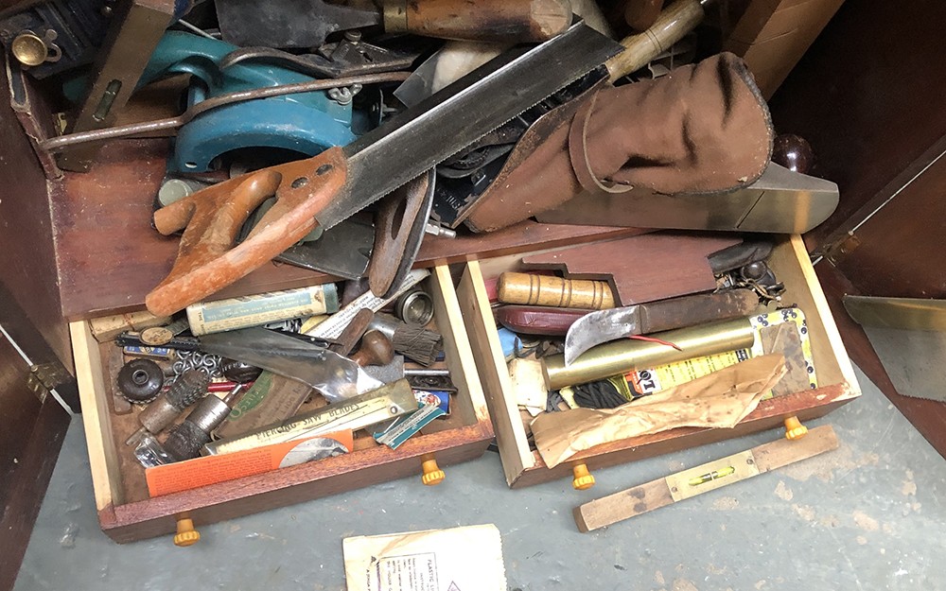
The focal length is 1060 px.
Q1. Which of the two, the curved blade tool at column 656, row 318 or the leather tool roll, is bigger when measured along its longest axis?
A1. leather tool roll

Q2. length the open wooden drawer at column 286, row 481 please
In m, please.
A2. 0.325

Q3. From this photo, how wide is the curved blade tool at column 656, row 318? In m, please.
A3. 0.026

